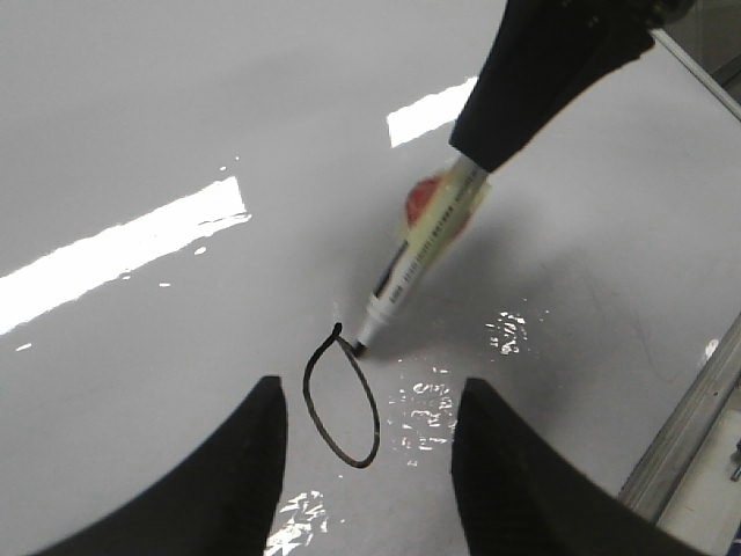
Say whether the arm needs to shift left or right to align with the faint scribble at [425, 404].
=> right
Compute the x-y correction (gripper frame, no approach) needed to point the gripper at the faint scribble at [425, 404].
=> 2.8 centimeters right, 8.8 centimeters down
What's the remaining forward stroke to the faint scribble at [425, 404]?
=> about 12.8 centimeters
